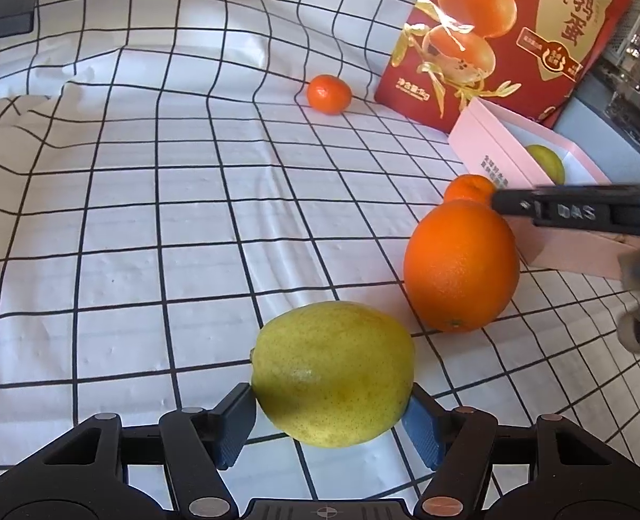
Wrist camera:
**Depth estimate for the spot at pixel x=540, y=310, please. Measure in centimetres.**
From where the picture was taken, the spot at pixel x=540, y=310 is about 27.5 cm away.

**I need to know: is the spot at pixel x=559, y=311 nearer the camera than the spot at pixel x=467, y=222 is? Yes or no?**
no

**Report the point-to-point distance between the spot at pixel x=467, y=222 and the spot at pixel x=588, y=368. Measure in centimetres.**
The distance from the spot at pixel x=467, y=222 to the spot at pixel x=588, y=368 is 17.5 cm.

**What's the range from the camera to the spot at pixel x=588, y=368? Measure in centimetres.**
The spot at pixel x=588, y=368 sits 24.8 cm from the camera.

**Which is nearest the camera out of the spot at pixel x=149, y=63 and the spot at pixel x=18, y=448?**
Of the spot at pixel x=149, y=63 and the spot at pixel x=18, y=448, the one in front from the camera's view is the spot at pixel x=18, y=448.

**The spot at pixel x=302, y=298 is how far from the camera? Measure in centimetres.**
Measured from the camera, the spot at pixel x=302, y=298 is 21.5 cm away.

